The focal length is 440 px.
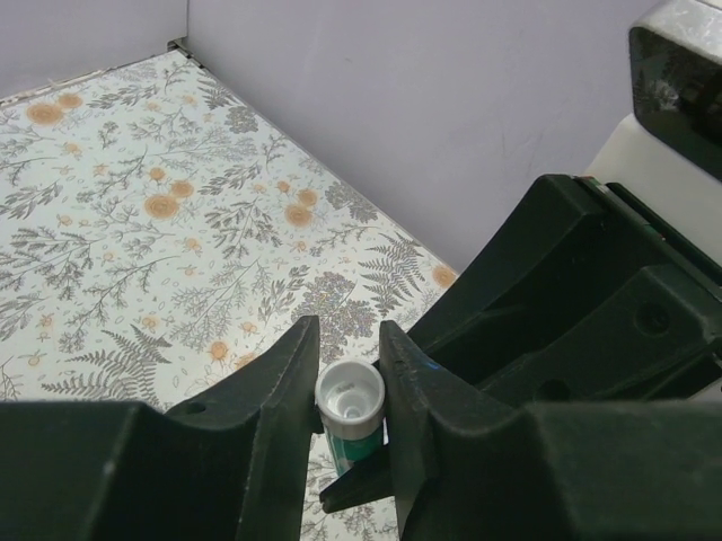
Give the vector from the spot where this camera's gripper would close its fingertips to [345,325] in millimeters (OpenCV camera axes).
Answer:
(-7, 47, 421)

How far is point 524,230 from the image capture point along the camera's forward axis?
14.0 centimetres

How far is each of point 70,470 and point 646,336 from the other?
12.2 centimetres

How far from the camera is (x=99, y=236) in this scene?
51.4cm

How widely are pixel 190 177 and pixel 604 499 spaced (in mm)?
640

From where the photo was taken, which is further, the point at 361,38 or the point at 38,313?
the point at 361,38

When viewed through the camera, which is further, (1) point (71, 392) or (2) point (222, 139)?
(2) point (222, 139)

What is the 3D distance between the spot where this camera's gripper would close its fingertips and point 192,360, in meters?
0.377

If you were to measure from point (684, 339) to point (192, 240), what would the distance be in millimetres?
534

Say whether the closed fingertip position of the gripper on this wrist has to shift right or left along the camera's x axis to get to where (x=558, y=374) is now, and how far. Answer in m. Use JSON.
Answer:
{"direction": "right", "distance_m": 0.059}

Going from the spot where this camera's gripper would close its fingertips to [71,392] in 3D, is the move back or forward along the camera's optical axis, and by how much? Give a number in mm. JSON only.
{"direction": "forward", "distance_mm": 271}

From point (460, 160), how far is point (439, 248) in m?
0.156

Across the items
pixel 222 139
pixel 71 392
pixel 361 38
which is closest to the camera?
pixel 71 392

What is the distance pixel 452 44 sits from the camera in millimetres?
533

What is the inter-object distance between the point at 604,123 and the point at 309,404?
1.701 ft

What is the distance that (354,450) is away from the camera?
5.19 inches

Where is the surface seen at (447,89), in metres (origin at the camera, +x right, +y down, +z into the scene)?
(0.123, -0.239, 0.568)

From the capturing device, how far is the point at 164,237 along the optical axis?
0.543 meters

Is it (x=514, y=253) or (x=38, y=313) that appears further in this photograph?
(x=38, y=313)

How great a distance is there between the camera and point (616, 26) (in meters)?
0.438

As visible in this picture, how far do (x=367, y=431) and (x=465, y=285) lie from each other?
0.196 feet

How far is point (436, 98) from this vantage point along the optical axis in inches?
22.93

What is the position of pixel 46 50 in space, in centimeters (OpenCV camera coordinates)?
(-41.0, -30.1, 58.6)

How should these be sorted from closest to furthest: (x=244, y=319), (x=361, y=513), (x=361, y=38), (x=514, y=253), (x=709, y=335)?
(x=709, y=335), (x=514, y=253), (x=361, y=513), (x=244, y=319), (x=361, y=38)

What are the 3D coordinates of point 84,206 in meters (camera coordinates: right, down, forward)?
(-0.322, -0.081, 0.526)

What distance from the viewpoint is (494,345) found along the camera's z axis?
0.474 ft

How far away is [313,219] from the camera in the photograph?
0.644 m
